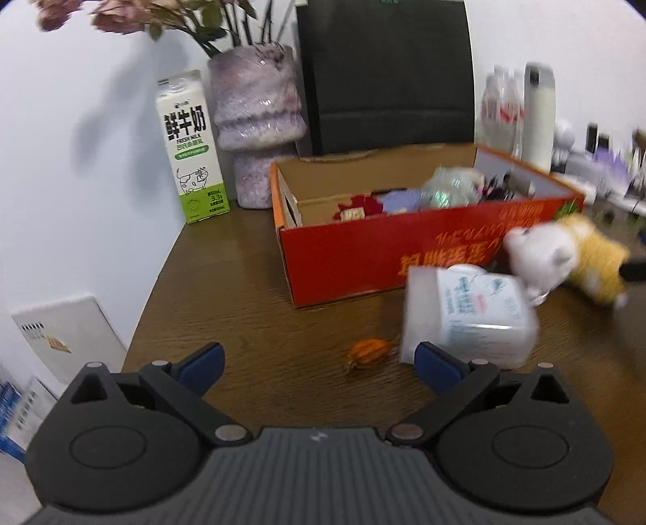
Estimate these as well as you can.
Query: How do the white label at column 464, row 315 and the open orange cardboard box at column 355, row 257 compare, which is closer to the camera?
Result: The white label
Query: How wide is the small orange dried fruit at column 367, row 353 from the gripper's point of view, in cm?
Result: 1.8 centimetres
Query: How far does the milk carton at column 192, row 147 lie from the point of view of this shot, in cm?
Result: 38.5 centimetres
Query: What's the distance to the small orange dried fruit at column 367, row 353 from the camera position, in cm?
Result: 18.1 centimetres
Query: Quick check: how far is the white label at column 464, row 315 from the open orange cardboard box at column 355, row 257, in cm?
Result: 9.3 centimetres
